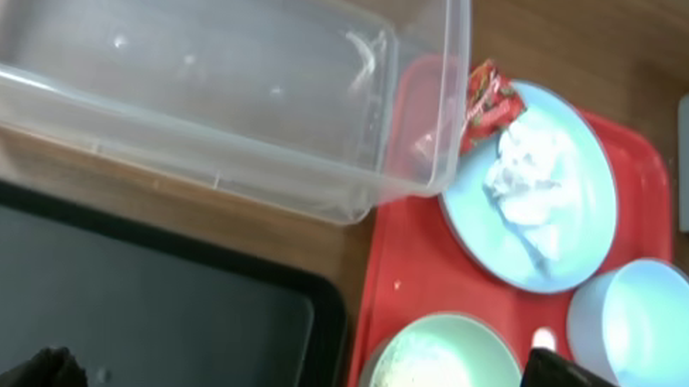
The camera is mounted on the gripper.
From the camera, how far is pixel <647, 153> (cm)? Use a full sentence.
Looking through the camera, pixel <647, 153> is about 48.1 centimetres away.
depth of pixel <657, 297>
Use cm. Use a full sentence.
Seen from the camera, pixel <657, 297> lies at a depth of 41.8 centimetres.
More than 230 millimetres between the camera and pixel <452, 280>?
Yes
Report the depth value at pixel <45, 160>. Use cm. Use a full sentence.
Pixel <45, 160> sits 28.5 centimetres from the camera.
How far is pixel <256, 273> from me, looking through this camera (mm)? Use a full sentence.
From the lens, pixel <256, 273> is about 305 millimetres away.
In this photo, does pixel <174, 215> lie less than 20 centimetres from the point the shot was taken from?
No
